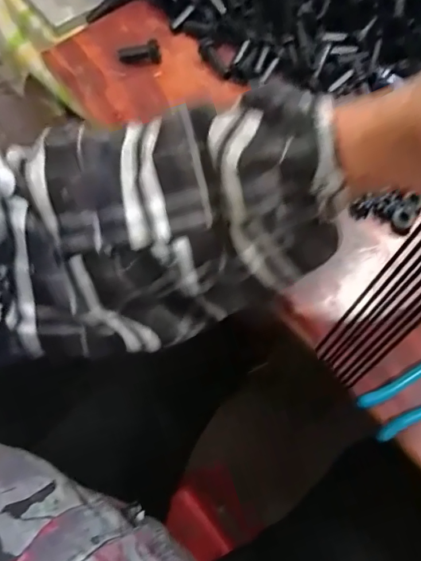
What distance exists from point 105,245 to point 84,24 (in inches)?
14.79

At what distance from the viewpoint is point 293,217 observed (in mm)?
254

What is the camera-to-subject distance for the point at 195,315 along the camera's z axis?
31.9 centimetres

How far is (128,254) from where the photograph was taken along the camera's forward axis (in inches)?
9.76

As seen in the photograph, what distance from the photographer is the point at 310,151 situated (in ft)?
0.745

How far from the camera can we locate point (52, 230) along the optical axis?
0.256 metres

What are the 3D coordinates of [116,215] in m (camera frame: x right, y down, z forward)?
(-0.042, -0.027, 0.246)

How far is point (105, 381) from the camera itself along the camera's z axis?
21.70 inches

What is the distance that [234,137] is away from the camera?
241 mm

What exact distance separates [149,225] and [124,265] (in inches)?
0.97

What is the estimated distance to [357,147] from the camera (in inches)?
9.41

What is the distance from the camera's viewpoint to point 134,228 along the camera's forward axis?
243 mm

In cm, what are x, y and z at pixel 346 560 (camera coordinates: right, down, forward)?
(14.9, 31.1, 43.8)

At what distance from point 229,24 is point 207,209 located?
12.27 inches

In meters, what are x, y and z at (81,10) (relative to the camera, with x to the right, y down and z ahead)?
(-0.120, -0.259, 0.562)
